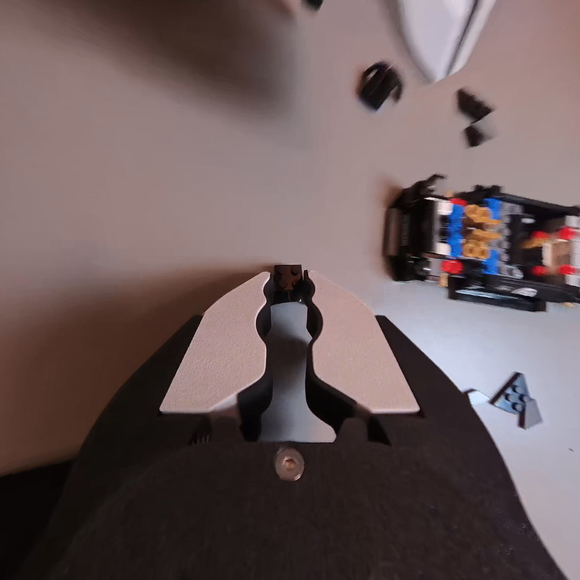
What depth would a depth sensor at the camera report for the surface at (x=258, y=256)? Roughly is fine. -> I'd estimate 15 cm.
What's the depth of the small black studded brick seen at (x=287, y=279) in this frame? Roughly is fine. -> 14 cm or so.
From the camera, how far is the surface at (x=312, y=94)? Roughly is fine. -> I'd say 17 cm.
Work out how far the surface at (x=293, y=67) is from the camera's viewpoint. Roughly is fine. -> That's 17 cm.
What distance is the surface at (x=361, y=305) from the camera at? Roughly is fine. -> Around 10 cm.
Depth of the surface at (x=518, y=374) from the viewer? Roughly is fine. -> It's about 17 cm away.
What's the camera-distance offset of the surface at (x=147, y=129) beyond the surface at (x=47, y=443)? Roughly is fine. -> Roughly 2 cm.
